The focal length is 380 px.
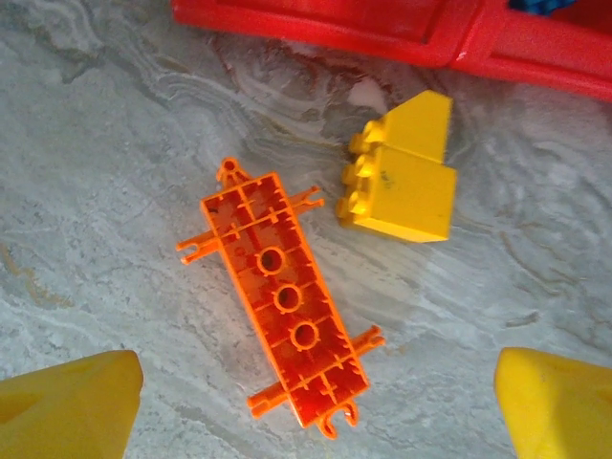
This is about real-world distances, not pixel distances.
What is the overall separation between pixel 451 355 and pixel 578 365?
0.396 feet

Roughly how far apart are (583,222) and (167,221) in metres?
0.238

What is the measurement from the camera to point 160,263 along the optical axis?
0.154 m

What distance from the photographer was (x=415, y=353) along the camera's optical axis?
0.185m

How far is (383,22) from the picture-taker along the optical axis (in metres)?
0.155

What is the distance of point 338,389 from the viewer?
150 mm

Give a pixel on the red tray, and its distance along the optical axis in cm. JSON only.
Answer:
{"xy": [382, 29], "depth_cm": 15.7}

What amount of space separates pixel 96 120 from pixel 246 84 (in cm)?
6.5

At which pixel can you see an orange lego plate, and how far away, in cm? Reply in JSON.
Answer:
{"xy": [282, 306], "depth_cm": 14.6}

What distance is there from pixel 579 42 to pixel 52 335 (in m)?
0.263

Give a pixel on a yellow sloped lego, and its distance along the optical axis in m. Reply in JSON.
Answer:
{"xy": [402, 177], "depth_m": 0.156}

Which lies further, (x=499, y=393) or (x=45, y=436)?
(x=499, y=393)

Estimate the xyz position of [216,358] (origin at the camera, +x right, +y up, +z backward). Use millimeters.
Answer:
(-40, -54, -157)

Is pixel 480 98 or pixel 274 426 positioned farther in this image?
pixel 480 98

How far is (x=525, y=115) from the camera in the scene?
0.725 feet

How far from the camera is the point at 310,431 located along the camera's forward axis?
166mm

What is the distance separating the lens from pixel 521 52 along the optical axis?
6.85 inches

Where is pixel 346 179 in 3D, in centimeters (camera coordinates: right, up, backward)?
(1.6, 2.3, -17.1)

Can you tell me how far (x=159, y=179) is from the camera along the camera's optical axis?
0.157 meters
